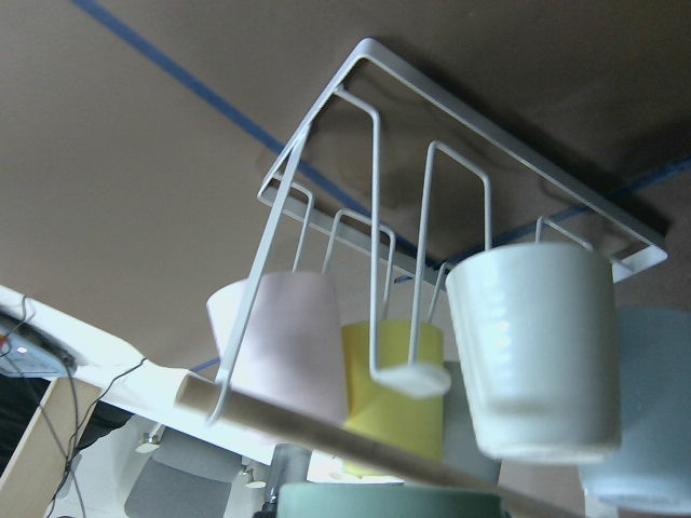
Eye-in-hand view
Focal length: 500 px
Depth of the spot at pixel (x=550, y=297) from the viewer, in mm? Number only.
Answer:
207
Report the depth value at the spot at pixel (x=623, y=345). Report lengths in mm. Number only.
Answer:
237
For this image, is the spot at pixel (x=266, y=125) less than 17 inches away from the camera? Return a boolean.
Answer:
true
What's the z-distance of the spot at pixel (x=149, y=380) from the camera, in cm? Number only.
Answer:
104.3
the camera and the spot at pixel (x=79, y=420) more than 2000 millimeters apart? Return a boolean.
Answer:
false
